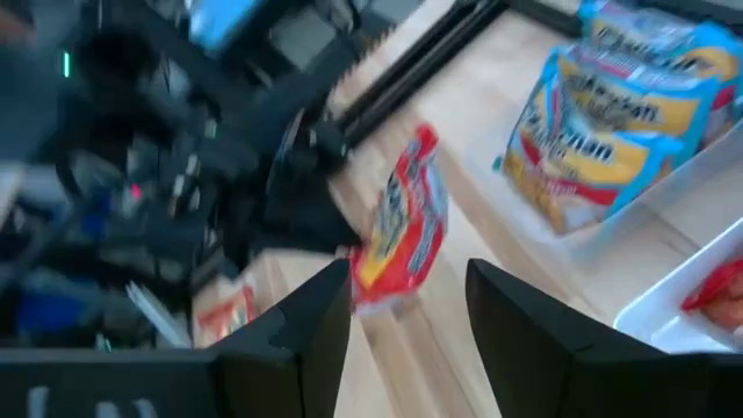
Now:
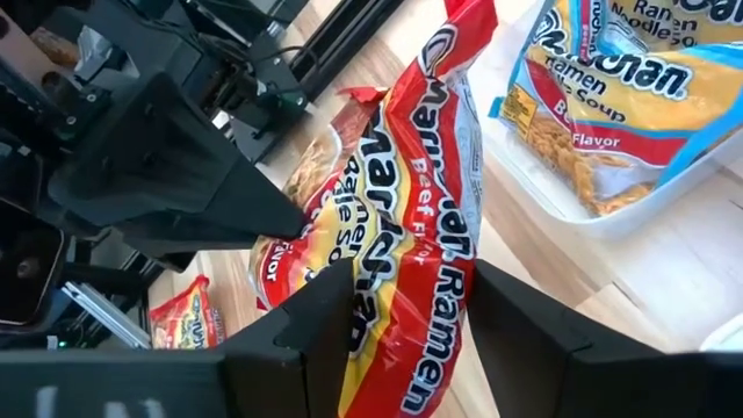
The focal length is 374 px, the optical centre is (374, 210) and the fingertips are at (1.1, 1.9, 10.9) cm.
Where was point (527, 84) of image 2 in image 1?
[519, 148]
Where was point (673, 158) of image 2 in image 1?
[612, 202]
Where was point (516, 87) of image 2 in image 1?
[511, 151]
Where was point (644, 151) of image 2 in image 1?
[593, 197]
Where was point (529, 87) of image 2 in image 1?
[521, 151]
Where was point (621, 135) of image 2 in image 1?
[577, 186]
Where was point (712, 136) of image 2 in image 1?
[634, 189]
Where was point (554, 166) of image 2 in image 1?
[536, 205]
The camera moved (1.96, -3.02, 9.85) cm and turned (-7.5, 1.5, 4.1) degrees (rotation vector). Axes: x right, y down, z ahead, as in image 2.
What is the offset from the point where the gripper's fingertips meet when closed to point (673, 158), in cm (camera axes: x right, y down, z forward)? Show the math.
Same point in image 1: (612, 202)
Lens distortion: small
Without the rotation = (612, 202) rotated by (7.5, -1.5, -4.1) degrees = (599, 136)
Parallax in x = 599 - 673 = -74 px
Pixels from centre = 599 - 374 = 225 px
Depth = (focal length · move right - pixels from centre · move ahead) / parallax = (374 · 1.96 - 225 · 9.85) / (-74) = (733.04 - 2216.25) / (-74) = -1483.21 / (-74) = 20.0 cm
Right of the camera ≈ 16.3 cm
Down from the camera ≈ -2.9 cm
Offset = (right, down, depth) - fingertips = (16.3, -2.9, 20.0) - (1.1, 1.9, 10.9) = (15.2, -4.8, 9.1) cm
Would the fingertips close on that exact spot? no
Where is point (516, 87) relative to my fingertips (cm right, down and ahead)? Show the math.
Same point in image 1: (511, 151)
Lens distortion: small
Without the rotation = (511, 151) rotated by (7.5, -1.5, -4.1) degrees = (498, 91)
Parallax in x = 498 - 516 = -18 px
Pixels from centre = 498 - 374 = 124 px
Depth = (focal length · move right - pixels from centre · move ahead) / parallax = (374 · 1.96 - 124 · 9.85) / (-18) = (733.04 - 1221.4) / (-18) = -488.36 / (-18) = 27.1 cm
Right of the camera = (x - centre x) · depth / focal length = (516 - 374) · 27.1 / 374 = 10.3 cm
Down from the camera = (y - centre y) · depth / focal length = (87 - 210) · 27.1 / 374 = -8.9 cm
Offset = (right, down, depth) - fingertips = (10.3, -8.9, 27.1) - (1.1, 1.9, 10.9) = (9.2, -10.8, 16.2) cm
Would the fingertips close on that exact spot? no
